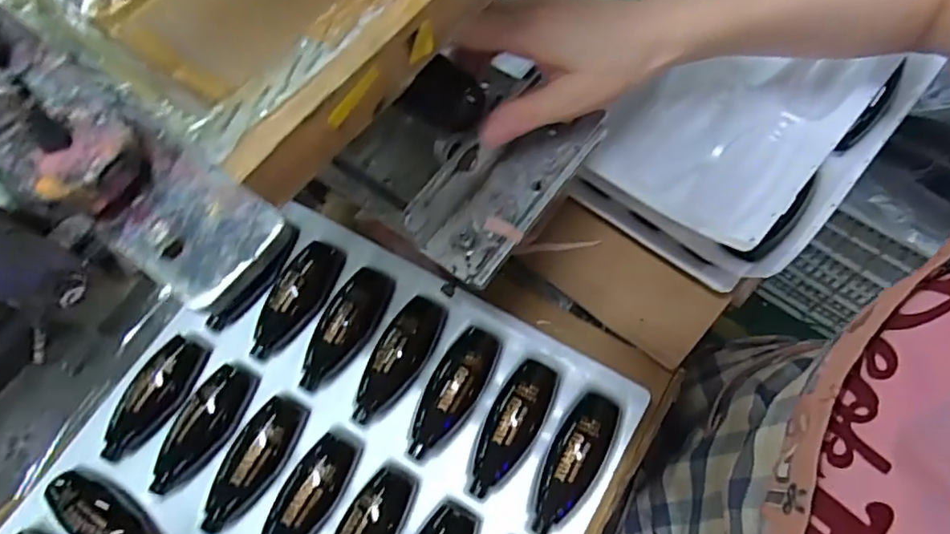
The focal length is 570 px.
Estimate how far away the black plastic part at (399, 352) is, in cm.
43.4
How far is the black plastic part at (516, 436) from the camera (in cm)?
41.0
